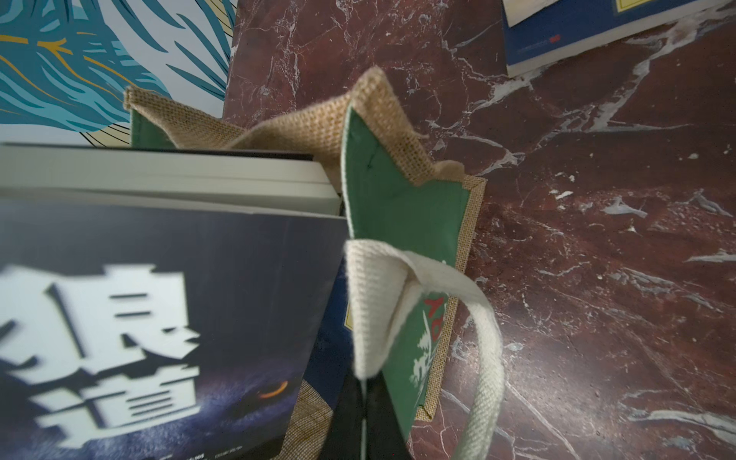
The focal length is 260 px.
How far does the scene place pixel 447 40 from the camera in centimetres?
29.1

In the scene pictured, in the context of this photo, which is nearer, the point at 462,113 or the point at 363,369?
the point at 363,369

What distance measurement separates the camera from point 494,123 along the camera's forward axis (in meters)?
0.26

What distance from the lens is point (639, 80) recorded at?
0.20 meters

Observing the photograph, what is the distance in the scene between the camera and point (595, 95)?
22.0cm

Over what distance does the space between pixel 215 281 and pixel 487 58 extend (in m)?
0.31

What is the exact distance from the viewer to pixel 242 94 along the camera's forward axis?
1.692ft

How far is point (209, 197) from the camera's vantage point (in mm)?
80

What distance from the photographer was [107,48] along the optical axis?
0.45 m

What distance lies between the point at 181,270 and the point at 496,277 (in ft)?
0.86

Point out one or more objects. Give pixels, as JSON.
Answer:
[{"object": "white woven handle", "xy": [478, 319]}]

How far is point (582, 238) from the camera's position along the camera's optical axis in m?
0.22

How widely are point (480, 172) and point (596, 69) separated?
0.381 ft

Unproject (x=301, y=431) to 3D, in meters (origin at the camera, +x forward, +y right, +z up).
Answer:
(0.230, -0.054, -0.170)

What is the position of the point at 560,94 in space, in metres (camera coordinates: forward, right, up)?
(0.234, 0.180, 0.111)

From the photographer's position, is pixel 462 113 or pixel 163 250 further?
pixel 462 113

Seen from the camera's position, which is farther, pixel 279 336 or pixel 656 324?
pixel 656 324

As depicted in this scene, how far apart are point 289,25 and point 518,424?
59.6 centimetres
